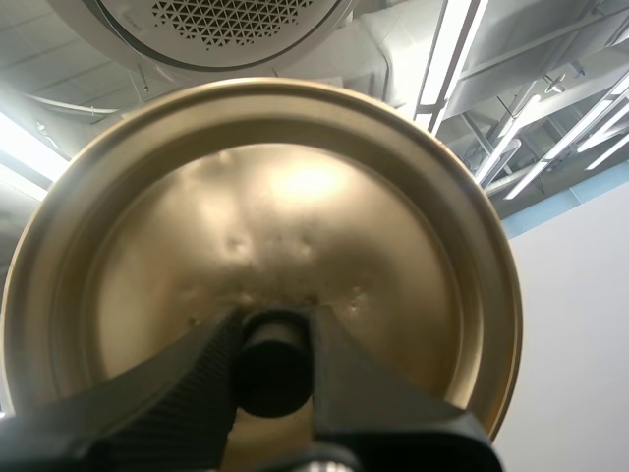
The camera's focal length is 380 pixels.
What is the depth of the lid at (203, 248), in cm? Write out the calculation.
Physical size ≈ 16.4 cm
Opposite edges: (23, 240), (512, 262)
Apparent size = sqrt((512 - 23)^2 + (262 - 240)^2) = 489 px
Distance = focal length * physical size / apparent size = 380 * 16.4 / 489 = 12.7 cm
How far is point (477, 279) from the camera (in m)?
0.137
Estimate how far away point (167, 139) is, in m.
0.130
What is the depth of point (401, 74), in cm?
203.3
